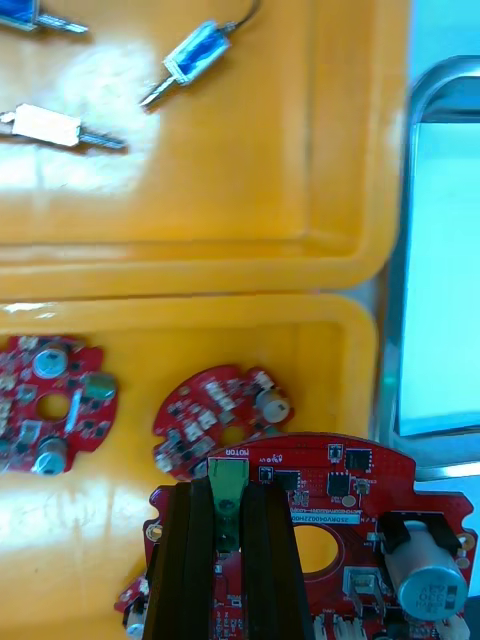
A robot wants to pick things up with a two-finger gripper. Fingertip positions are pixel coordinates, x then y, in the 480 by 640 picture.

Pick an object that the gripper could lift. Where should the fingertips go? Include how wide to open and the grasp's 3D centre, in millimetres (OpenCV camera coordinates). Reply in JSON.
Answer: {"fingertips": [[156, 44], [206, 104]], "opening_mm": 38, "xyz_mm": [-26, -126, 209]}

